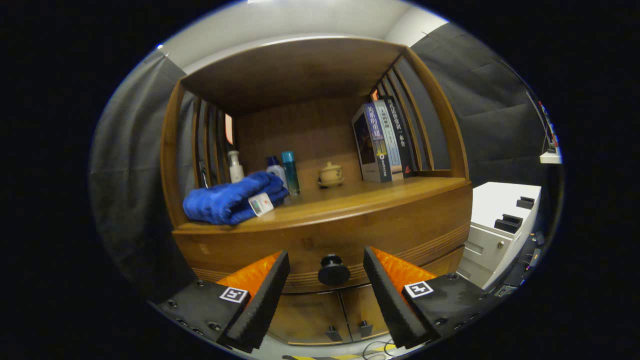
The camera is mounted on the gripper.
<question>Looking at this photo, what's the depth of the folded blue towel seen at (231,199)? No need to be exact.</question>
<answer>21 centimeters.</answer>
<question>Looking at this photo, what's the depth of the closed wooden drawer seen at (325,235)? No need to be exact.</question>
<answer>21 centimeters.</answer>
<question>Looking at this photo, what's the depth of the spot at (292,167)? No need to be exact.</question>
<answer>51 centimeters.</answer>
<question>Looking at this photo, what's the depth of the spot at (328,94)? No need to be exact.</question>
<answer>53 centimeters.</answer>
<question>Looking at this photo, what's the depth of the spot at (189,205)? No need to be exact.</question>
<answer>22 centimeters.</answer>
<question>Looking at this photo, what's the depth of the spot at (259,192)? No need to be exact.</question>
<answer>28 centimeters.</answer>
